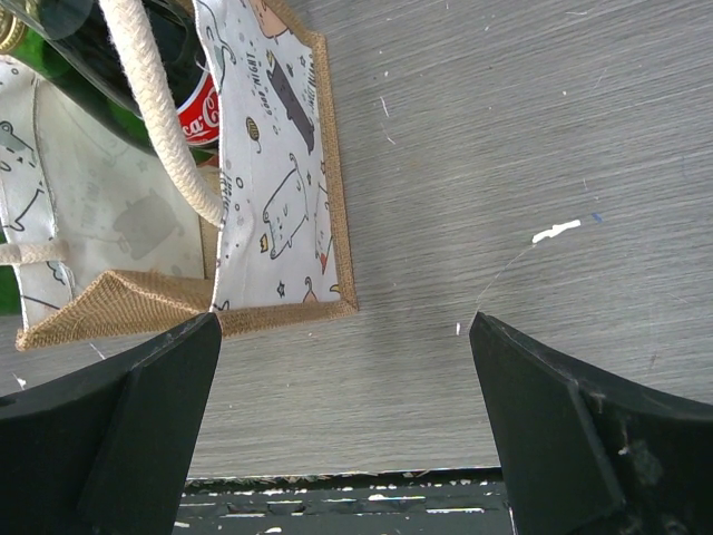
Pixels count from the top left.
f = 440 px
What's the depth of pixel (431, 269) in this frame? Answer: 12.4 inches
What's the z-distance of the cola bottle at (196, 117) from the camera? Answer: 8.7 inches
Compute the depth of pixel (211, 349) in camera coordinates. Answer: 5.6 inches
Guess how far pixel (377, 17) is from the lens. Answer: 13.1 inches
How far off is pixel (439, 87) from whoever took this picture? Answer: 12.5 inches
Pixel (377, 17) from the cola bottle at (196, 117), distance? Answer: 7.5 inches
Find how much deeper pixel (670, 336) is than pixel (257, 119) in this image. Answer: 2.1 inches
